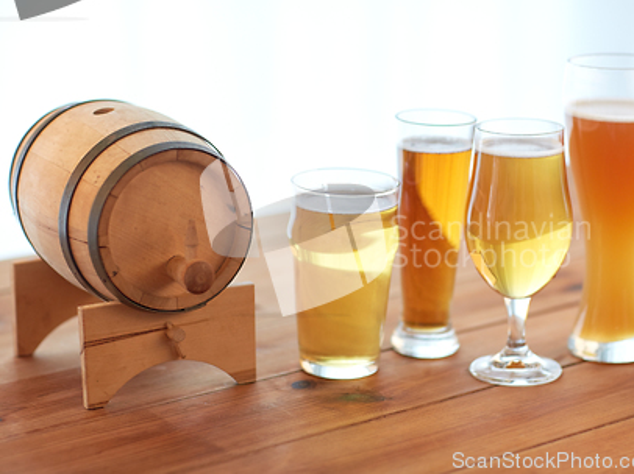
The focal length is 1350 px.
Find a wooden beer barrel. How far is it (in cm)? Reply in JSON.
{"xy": [131, 206], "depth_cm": 94.2}
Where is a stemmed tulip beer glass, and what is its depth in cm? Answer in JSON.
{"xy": [519, 231], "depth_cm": 96.6}
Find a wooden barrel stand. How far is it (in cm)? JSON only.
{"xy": [131, 332], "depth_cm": 97.3}
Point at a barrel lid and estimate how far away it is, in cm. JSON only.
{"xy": [170, 226], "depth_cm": 95.5}
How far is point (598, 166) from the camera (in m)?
1.029
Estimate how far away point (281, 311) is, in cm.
115.1
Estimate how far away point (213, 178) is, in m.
0.967
